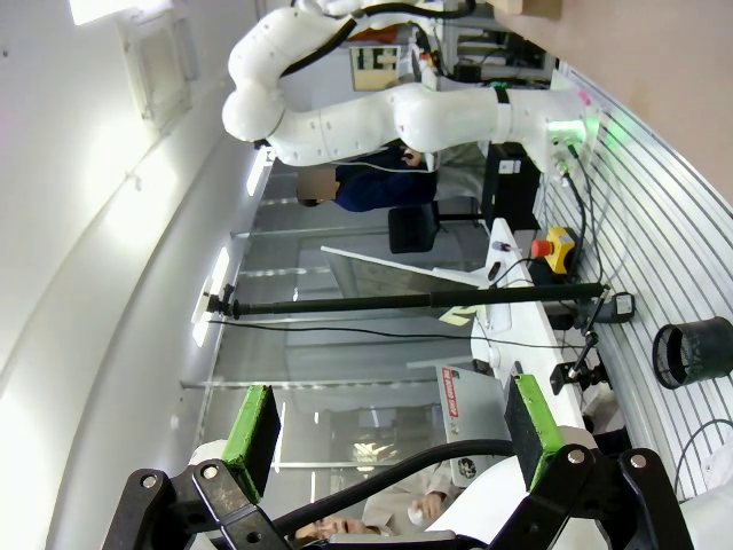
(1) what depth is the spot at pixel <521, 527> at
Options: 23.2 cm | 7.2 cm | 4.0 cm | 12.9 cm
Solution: 7.2 cm
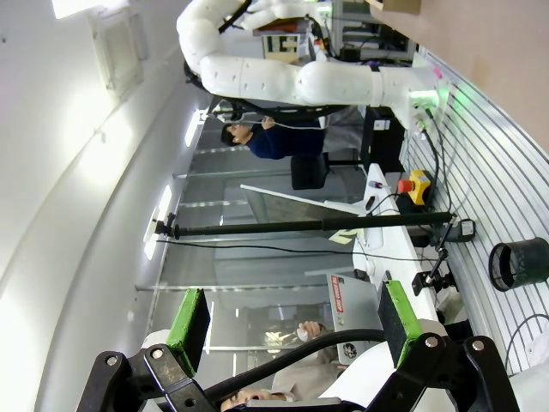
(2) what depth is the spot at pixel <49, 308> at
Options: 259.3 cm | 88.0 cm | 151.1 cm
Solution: 151.1 cm
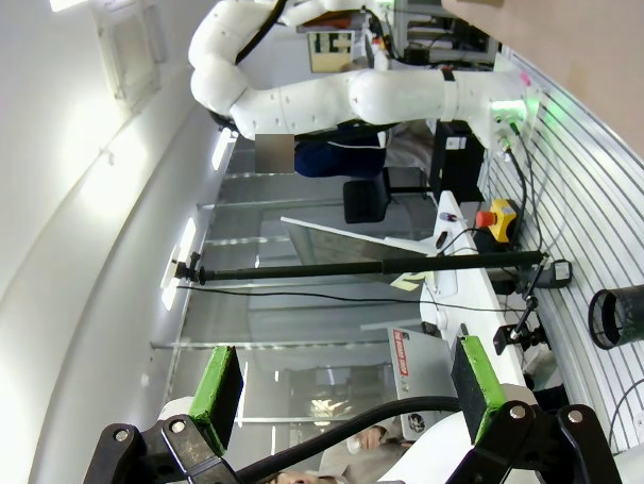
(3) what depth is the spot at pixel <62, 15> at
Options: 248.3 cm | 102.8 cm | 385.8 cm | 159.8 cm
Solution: 159.8 cm
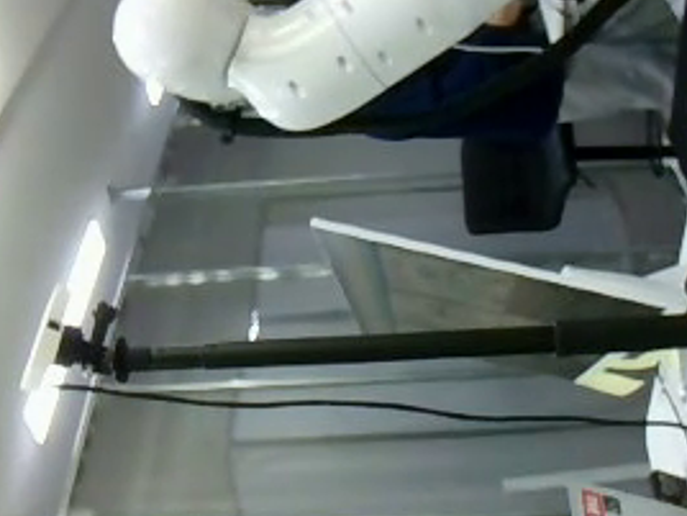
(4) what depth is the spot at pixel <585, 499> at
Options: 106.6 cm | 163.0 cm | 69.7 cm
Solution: 106.6 cm
